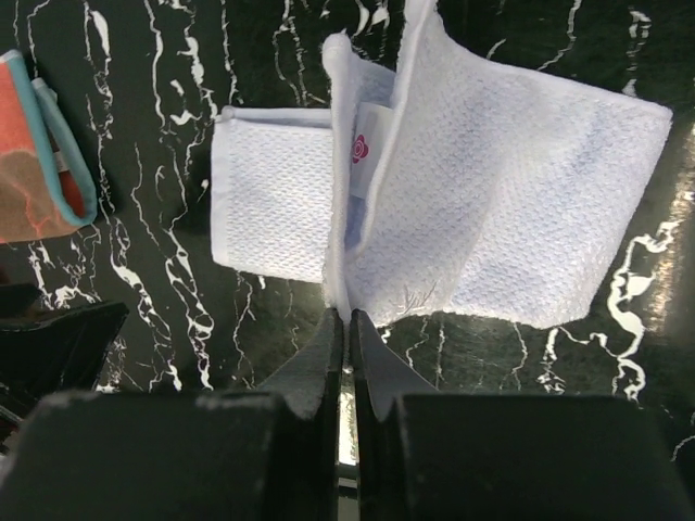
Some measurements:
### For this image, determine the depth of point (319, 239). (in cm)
Approximately 29.2 cm.

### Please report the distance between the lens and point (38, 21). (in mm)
Approximately 299 mm.

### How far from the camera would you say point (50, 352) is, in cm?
Approximately 21.6 cm.

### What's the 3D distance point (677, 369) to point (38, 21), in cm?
Approximately 50.5 cm.

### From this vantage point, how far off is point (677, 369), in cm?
Approximately 28.5 cm.

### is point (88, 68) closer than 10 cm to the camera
No.

